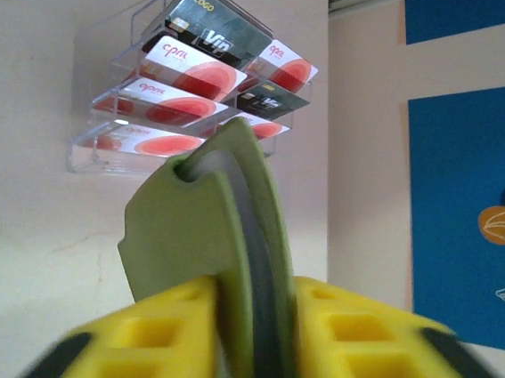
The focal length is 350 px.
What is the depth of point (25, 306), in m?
0.220
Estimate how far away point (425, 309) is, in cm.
59.7
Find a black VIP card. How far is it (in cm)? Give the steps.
Pixel: (205, 20)
Edge pixels: (200, 49), (234, 4)
Apparent size = sqrt((234 - 200)^2 + (49 - 4)^2) = 56 px
Actual size ≈ 3.8 cm
Depth = focal length * actual size / apparent size = 350 * 3.8 / 56 = 23.8 cm
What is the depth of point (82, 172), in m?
0.256
